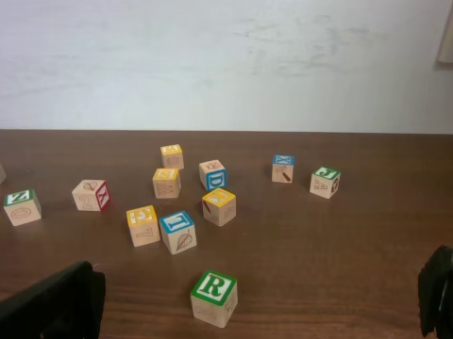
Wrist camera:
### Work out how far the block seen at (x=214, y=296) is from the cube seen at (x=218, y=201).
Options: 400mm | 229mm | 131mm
131mm

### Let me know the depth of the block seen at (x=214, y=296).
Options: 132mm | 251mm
251mm

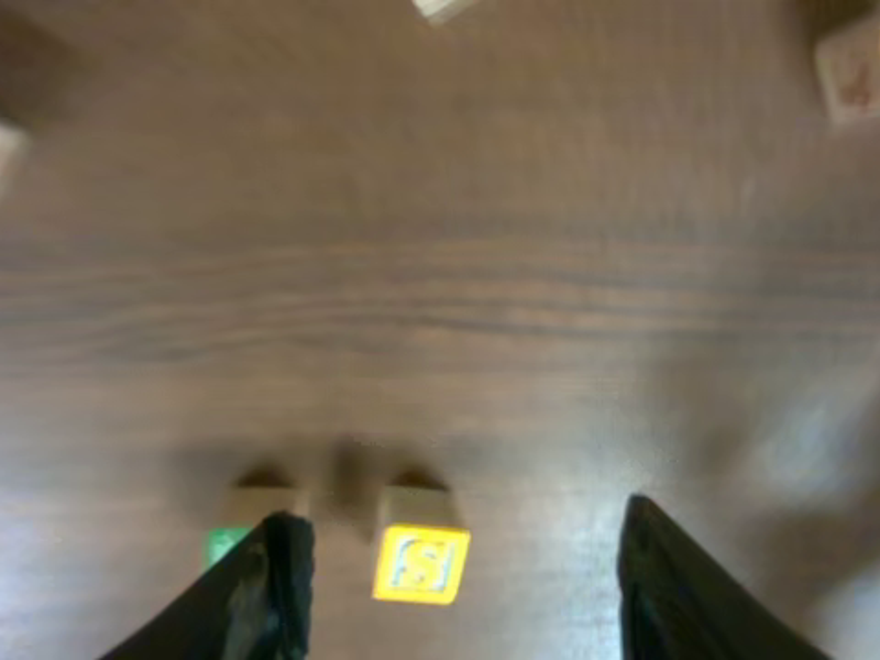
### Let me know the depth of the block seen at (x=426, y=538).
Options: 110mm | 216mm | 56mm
216mm

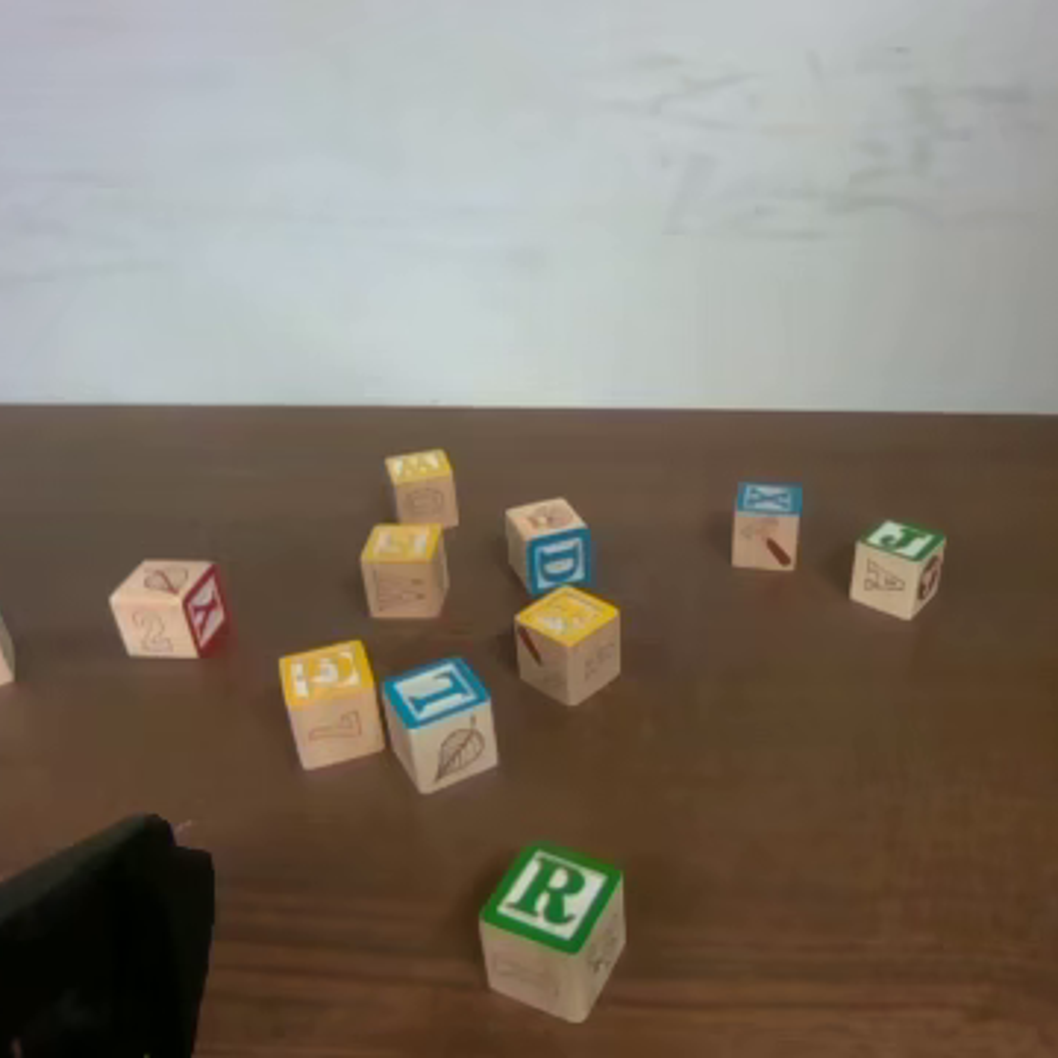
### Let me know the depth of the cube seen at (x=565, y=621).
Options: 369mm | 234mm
369mm

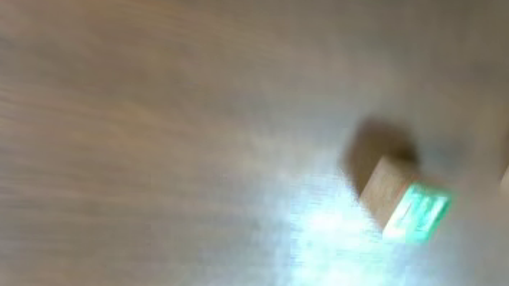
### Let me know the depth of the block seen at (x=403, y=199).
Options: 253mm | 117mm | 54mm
253mm

